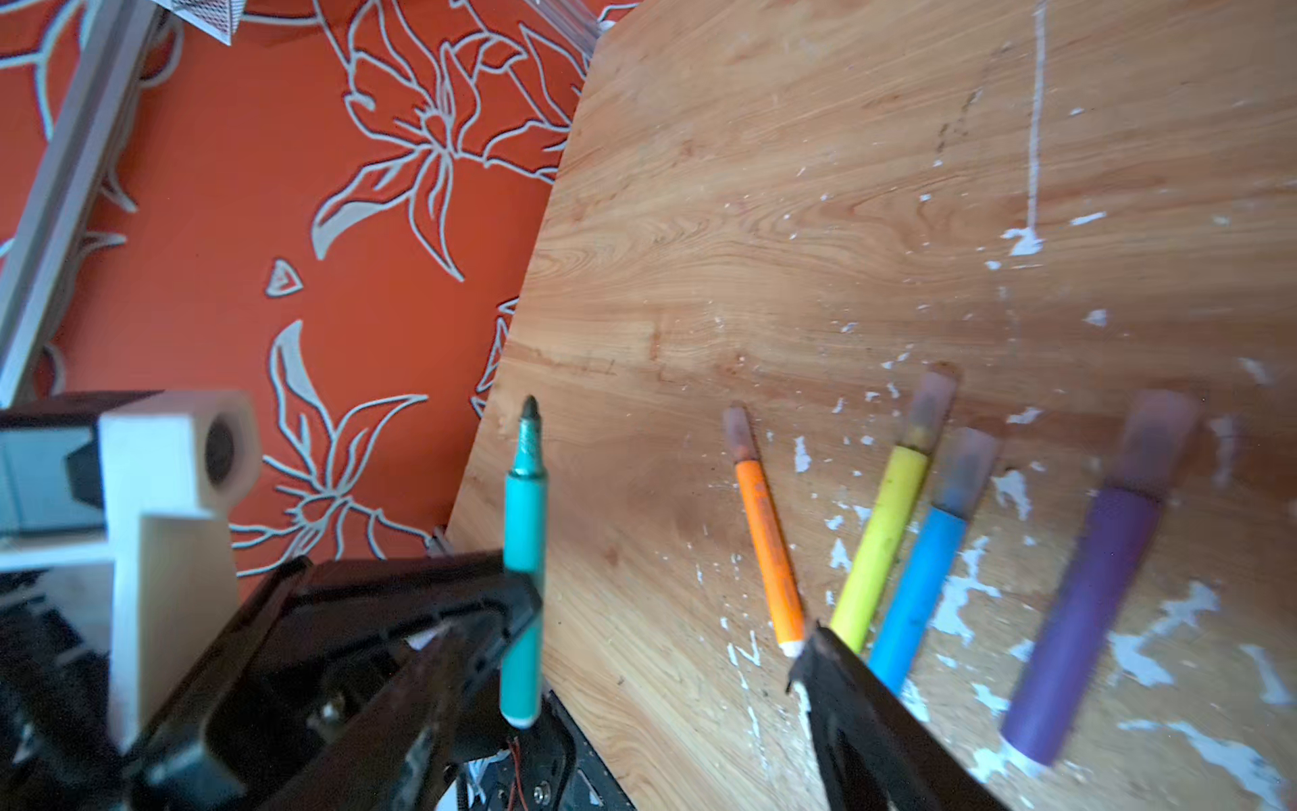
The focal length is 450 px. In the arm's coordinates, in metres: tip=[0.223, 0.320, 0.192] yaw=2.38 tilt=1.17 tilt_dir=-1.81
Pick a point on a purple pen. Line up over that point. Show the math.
Purple pen: at (1123, 513)
Where the gripper would land: (938, 639)
Gap right in the picture ≈ 0.072 m
Gap up in the picture ≈ 0.036 m
Picture right, in the arm's axes = (cos(yaw), sin(yaw)) = (cos(2.38), sin(2.38)) = (-0.724, 0.690)
Picture up, in the arm's axes = (-sin(yaw), cos(yaw)) = (-0.690, -0.724)
Move = gap right * picture right + gap up * picture up = 0.072 * (-0.724, 0.690) + 0.036 * (-0.690, -0.724) = (-0.077, 0.024) m
New position = tip + move = (0.223, 0.320) + (-0.077, 0.024) = (0.146, 0.344) m
Length of the move = sqrt((-0.077)^2 + 0.024^2) = 0.081 m
Already lined up (within 0.02 m)? 0.081 >= 0.02, so no
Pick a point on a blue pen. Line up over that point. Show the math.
Blue pen: at (912, 609)
Where the gripper would land: (938, 639)
Gap right in the picture ≈ -0.003 m
Gap up in the picture ≈ 0.011 m
Picture right, in the arm's axes = (cos(yaw), sin(yaw)) = (cos(2.38), sin(2.38)) = (-0.724, 0.690)
Picture up, in the arm's axes = (-sin(yaw), cos(yaw)) = (-0.690, -0.724)
Move = gap right * picture right + gap up * picture up = -0.003 * (-0.724, 0.690) + 0.011 * (-0.690, -0.724) = (-0.005, -0.010) m
New position = tip + move = (0.223, 0.320) + (-0.005, -0.010) = (0.218, 0.310) m
Length of the move = sqrt((-0.005)^2 + (-0.010)^2) = 0.011 m
Already lined up (within 0.02 m)? 0.011 < 0.02, so yes
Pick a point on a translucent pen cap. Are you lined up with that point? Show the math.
Translucent pen cap: at (934, 395)
Where the gripper would land: (938, 639)
Gap right in the picture ≈ 0.028 m
Gap up in the picture ≈ 0.097 m
Picture right, in the arm's axes = (cos(yaw), sin(yaw)) = (cos(2.38), sin(2.38)) = (-0.724, 0.690)
Picture up, in the arm's axes = (-sin(yaw), cos(yaw)) = (-0.690, -0.724)
Move = gap right * picture right + gap up * picture up = 0.028 * (-0.724, 0.690) + 0.097 * (-0.690, -0.724) = (-0.087, -0.051) m
New position = tip + move = (0.223, 0.320) + (-0.087, -0.051) = (0.136, 0.269) m
Length of the move = sqrt((-0.087)^2 + (-0.051)^2) = 0.101 m
Lined up (within 0.02 m)? 0.101 >= 0.02, so no
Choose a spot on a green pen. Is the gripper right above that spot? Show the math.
Green pen: at (529, 480)
Where the gripper would land: (938, 639)
Gap right in the picture ≈ -0.055 m
Gap up in the picture ≈ 0.047 m
Picture right, in the arm's axes = (cos(yaw), sin(yaw)) = (cos(2.38), sin(2.38)) = (-0.724, 0.690)
Picture up, in the arm's axes = (-sin(yaw), cos(yaw)) = (-0.690, -0.724)
Move = gap right * picture right + gap up * picture up = -0.055 * (-0.724, 0.690) + 0.047 * (-0.690, -0.724) = (0.007, -0.072) m
New position = tip + move = (0.223, 0.320) + (0.007, -0.072) = (0.230, 0.248) m
Length of the move = sqrt(0.007^2 + (-0.072)^2) = 0.072 m
Lined up (within 0.02 m)? 0.072 >= 0.02, so no
